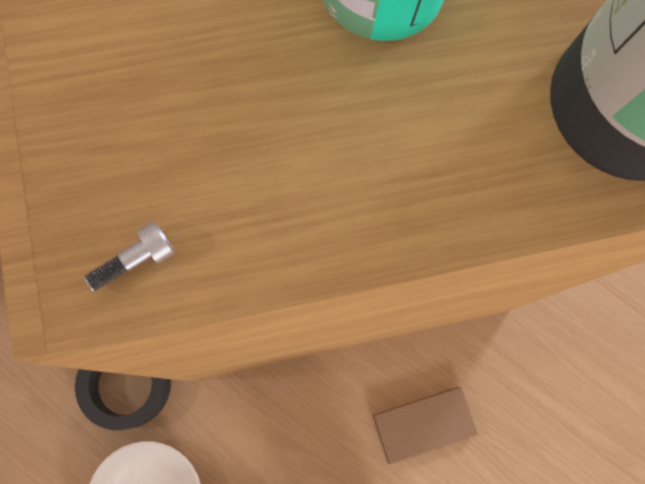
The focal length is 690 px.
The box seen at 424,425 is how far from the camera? 34.2in
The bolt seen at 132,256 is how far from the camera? 12.6in
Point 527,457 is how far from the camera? 35.1in
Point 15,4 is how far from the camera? 14.2in
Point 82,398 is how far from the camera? 32.7in
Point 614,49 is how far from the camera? 11.6in
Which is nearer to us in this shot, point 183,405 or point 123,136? point 123,136
